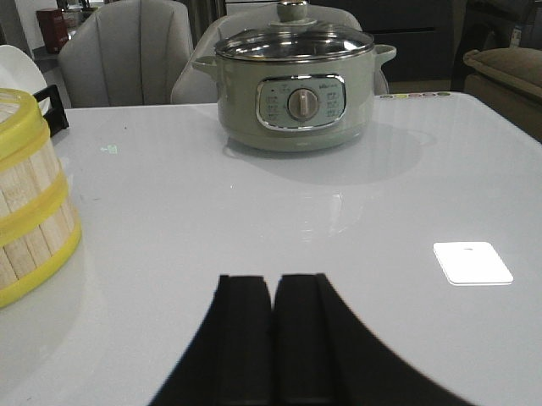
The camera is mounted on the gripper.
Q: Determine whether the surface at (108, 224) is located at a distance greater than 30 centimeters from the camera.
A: yep
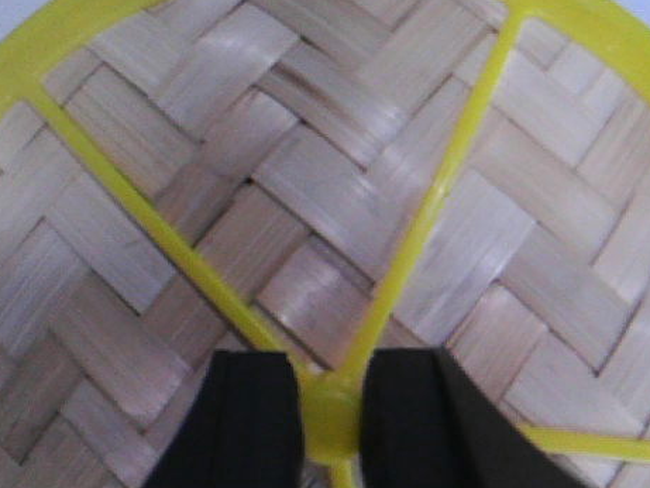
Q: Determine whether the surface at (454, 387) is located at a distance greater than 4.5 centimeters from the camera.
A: yep
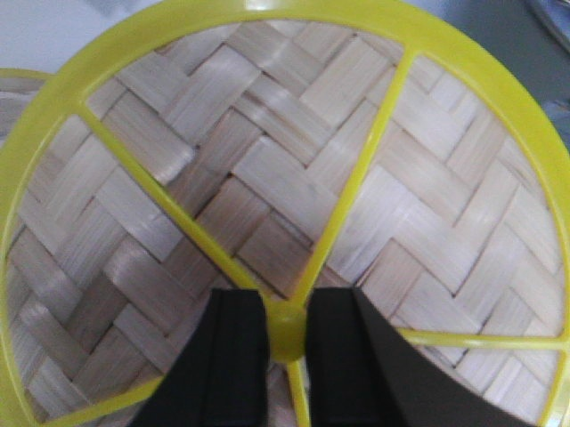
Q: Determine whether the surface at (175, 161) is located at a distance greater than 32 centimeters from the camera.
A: nope
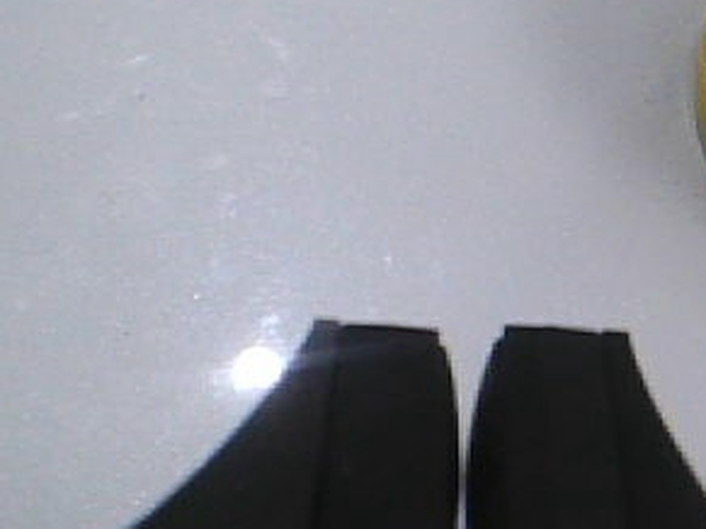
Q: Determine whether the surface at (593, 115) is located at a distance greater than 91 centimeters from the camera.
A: nope
